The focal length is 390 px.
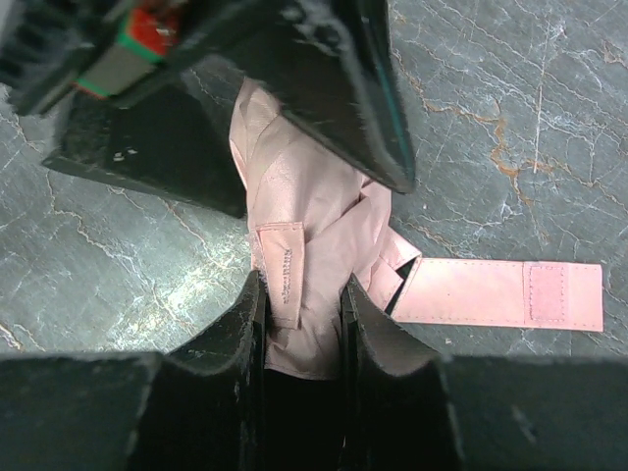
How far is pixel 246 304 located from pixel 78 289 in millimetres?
113

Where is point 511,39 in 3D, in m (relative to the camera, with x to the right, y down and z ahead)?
(0.103, -0.102, 0.197)

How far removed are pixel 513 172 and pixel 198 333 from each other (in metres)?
0.166

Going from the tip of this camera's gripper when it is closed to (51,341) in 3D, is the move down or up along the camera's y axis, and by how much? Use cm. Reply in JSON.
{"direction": "down", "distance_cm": 3.1}

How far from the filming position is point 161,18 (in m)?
0.070

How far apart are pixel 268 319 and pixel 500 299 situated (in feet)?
0.375

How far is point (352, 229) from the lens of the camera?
0.132 m

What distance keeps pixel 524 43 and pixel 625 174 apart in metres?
0.082

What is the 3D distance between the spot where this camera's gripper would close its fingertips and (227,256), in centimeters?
5.0

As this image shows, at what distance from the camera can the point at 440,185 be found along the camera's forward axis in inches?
7.28

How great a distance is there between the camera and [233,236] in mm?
182

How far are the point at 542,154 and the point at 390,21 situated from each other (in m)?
0.103

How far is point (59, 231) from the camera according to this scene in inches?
7.23

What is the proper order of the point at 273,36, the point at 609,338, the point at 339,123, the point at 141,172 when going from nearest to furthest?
the point at 273,36, the point at 339,123, the point at 141,172, the point at 609,338

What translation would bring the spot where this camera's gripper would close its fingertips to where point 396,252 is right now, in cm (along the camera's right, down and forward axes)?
(4.1, -1.0, 2.8)

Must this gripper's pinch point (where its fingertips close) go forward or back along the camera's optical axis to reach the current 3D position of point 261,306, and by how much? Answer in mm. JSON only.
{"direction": "back", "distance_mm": 28}

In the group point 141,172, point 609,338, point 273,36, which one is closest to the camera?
point 273,36

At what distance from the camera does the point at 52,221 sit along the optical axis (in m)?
0.184

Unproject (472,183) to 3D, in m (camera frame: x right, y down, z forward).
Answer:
(0.077, -0.026, 0.185)

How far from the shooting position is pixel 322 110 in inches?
3.24

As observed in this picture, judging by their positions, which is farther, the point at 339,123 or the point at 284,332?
the point at 284,332

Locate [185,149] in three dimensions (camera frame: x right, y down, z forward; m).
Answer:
(-0.053, -0.036, 0.160)

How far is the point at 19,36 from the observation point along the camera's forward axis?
0.083 m

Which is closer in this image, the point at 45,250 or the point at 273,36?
the point at 273,36

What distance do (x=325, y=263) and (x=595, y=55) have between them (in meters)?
0.188

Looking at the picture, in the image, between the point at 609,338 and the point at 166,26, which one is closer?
the point at 166,26

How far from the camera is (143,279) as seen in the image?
0.588 feet
